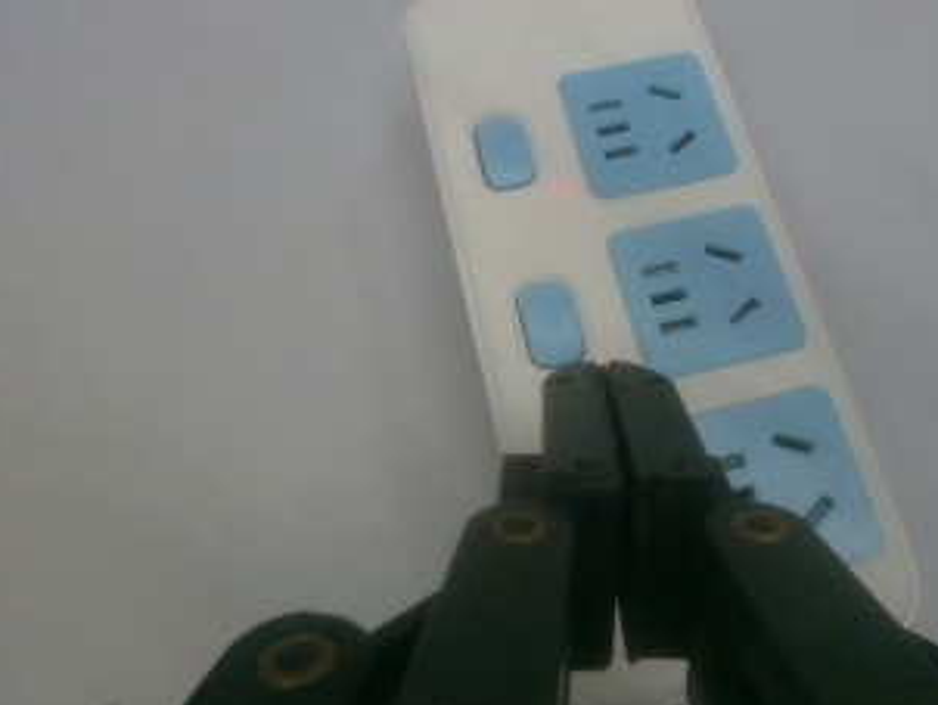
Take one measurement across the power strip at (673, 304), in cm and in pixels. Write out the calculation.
Physical span ≈ 7.1 cm
Endpoints: (485, 378), (795, 258)
Apparent span = √((795 - 485)² + (378 - 258)²) = 332 px
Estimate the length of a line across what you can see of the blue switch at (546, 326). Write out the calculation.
Physical span ≈ 1.1 cm
Endpoints: (526, 331), (578, 319)
Apparent span = √((578 - 526)² + (331 - 319)²) = 53 px
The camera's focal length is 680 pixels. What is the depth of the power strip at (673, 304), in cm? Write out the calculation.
Distance = focal length × physical span / apparent span = 680 × 7.1 / 332 = 14.5 cm
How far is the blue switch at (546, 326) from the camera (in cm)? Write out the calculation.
Distance = focal length × physical span / apparent span = 680 × 1.1 / 53 = 14.1 cm
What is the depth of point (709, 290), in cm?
14.0
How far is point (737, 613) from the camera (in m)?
0.062
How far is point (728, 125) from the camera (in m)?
0.154
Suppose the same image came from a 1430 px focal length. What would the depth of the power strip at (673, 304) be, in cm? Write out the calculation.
Distance = focal length × physical span / apparent span = 1430 × 7.1 / 332 = 30.6 cm
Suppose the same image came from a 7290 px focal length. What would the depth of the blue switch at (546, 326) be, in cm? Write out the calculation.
Distance = focal length × physical span / apparent span = 7290 × 1.1 / 53 = 151.3 cm
